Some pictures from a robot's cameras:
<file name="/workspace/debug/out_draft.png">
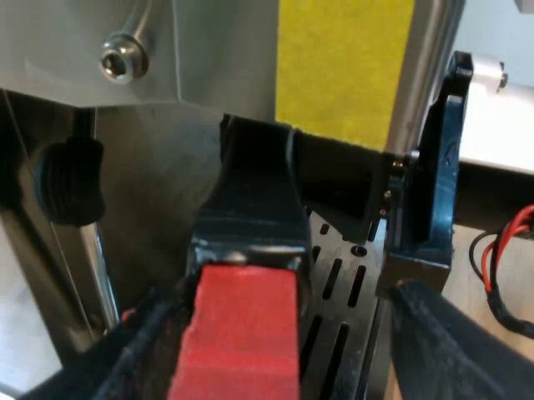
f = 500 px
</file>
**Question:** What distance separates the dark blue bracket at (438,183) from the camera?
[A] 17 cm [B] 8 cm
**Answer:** [A] 17 cm

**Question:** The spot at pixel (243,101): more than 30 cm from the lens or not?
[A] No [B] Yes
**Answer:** [A] No

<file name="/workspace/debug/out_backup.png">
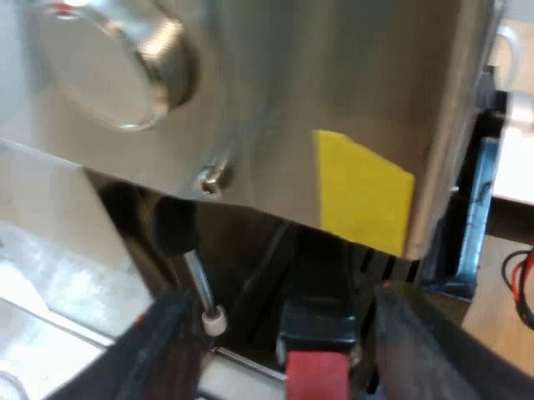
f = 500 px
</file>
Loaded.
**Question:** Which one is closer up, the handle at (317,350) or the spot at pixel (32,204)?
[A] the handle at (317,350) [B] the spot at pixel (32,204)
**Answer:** [A] the handle at (317,350)

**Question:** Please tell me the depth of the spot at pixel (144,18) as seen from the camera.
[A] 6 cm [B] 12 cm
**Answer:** [B] 12 cm

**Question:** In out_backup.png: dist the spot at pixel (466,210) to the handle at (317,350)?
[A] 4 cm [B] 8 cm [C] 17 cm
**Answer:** [B] 8 cm

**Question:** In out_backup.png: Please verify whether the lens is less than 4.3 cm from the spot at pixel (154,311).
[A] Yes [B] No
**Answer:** [B] No

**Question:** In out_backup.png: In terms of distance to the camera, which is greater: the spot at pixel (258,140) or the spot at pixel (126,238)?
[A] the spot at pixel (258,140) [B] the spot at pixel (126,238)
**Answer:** [B] the spot at pixel (126,238)

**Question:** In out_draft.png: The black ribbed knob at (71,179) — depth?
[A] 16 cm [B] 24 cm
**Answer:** [A] 16 cm

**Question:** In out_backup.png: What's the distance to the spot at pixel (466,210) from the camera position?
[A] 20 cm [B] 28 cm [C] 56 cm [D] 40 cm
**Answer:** [A] 20 cm

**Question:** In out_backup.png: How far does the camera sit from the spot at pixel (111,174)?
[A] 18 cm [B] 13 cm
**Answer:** [A] 18 cm

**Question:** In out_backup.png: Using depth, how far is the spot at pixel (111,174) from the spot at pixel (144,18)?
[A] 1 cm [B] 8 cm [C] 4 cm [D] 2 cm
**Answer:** [B] 8 cm

